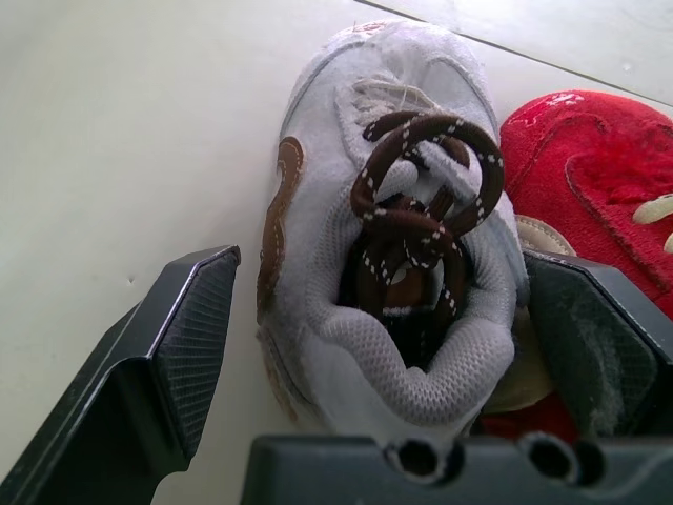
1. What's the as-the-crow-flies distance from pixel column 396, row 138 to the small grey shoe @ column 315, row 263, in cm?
2.7
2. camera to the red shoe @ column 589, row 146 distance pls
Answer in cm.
11.5
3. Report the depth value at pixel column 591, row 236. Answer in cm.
10.4
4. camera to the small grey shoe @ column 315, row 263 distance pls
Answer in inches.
3.1
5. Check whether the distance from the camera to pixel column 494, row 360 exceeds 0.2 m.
no
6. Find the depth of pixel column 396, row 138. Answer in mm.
73
